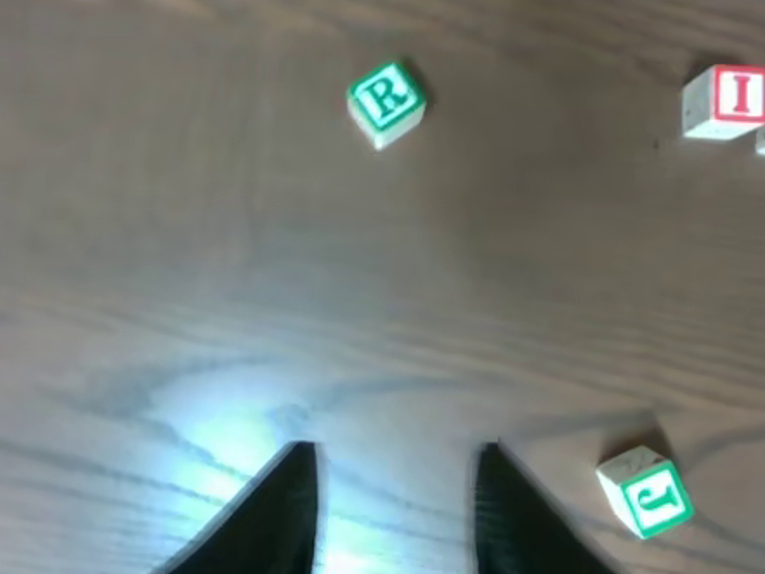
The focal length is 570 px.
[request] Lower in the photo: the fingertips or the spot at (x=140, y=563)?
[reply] In the photo, the spot at (x=140, y=563) appears lower than the fingertips.
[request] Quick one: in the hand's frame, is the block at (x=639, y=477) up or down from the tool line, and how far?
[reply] It's 14.1 cm down.
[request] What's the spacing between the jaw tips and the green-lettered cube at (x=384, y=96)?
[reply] I'd put it at 22.3 cm.
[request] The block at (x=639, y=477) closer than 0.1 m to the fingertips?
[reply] no
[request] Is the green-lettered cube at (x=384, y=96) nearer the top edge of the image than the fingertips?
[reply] Yes.
